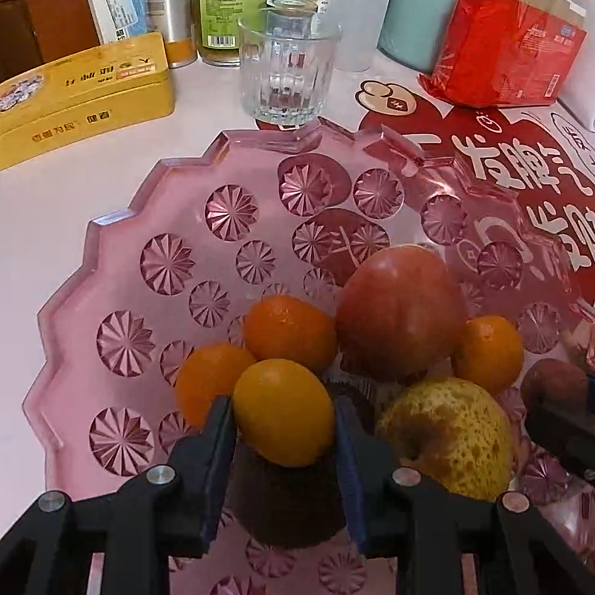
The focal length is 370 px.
does moving the red pack at (507,53) to the orange at (283,412) mean bringing it closer to the camera or farther from the camera?
=> closer
For the yellow pear at (451,436) to end up at the yellow tin at (77,101), does it shift right or left?
=> left
With the yellow tin at (77,101) as the destination, does the orange at (283,412) travel closer to the camera or farther from the camera?
=> farther
If the fingers spread to 1cm, is the orange at (283,412) narrow enough for them? (yes/no)
=> no
In the picture, does the path from the yellow pear at (451,436) to the apple at (400,316) go down or up?
=> up
For a robot that picked up the red pack at (507,53), which way would it carry it to reach the yellow tin at (77,101), left or right in the frame?
=> left
is the yellow tin at (77,101) down or up from the apple at (400,316) in the frame
=> up
